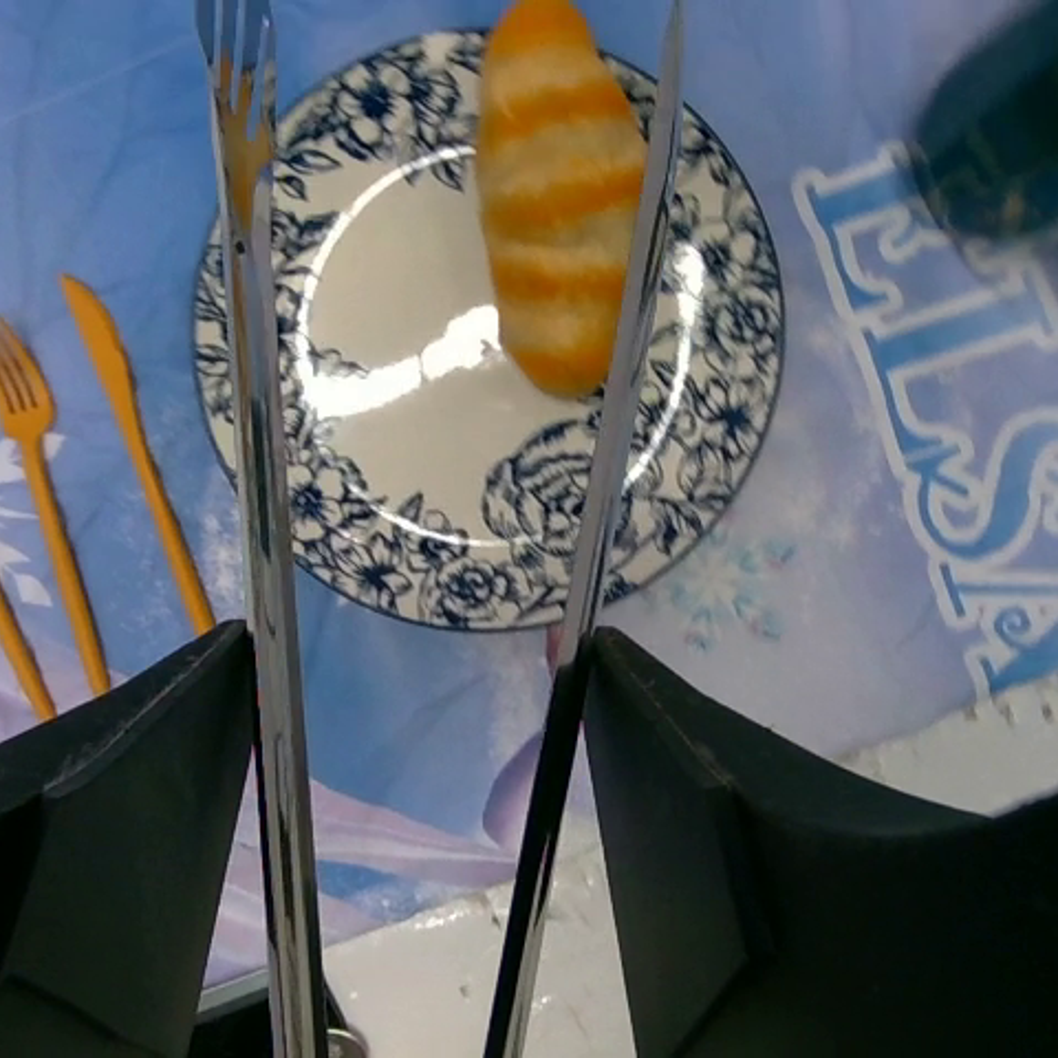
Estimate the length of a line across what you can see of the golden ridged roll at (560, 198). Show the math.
Actual span ~ 5.2 cm
Endpoints: (481, 198), (638, 198)
Span in pixels = 638 - 481 = 157 px
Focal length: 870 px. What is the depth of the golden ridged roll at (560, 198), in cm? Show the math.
Depth = focal length * actual span / span in pixels = 870 * 5.2 / 157 = 28.8 cm
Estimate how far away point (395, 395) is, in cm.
33.2
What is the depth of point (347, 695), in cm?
35.4
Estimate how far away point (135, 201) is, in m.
0.332
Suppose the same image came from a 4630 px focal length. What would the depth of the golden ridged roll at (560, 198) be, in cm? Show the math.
Depth = focal length * actual span / span in pixels = 4630 * 5.2 / 157 = 153.4 cm
